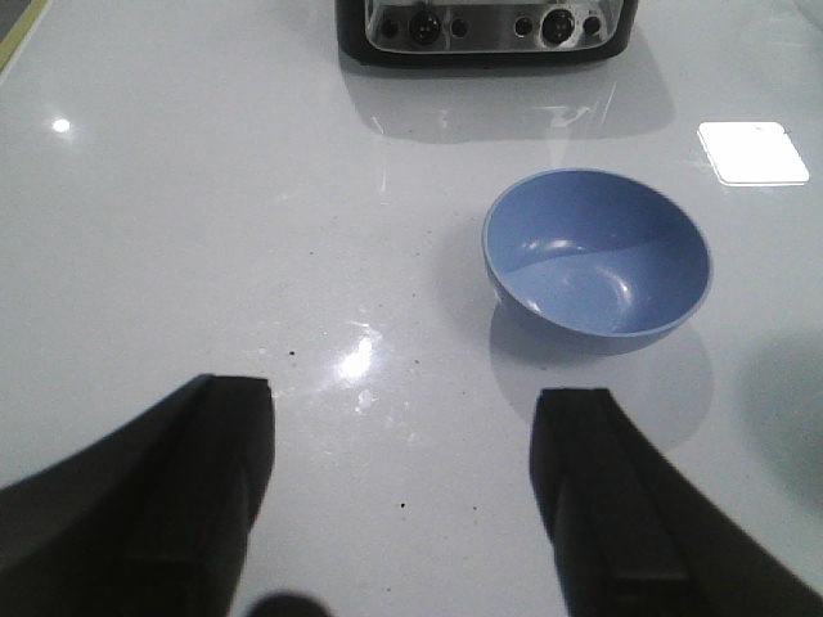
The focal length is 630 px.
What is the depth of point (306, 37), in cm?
61.8
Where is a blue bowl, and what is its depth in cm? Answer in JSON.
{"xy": [598, 264], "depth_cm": 43.3}
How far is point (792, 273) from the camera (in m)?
0.436
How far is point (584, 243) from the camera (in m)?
0.438
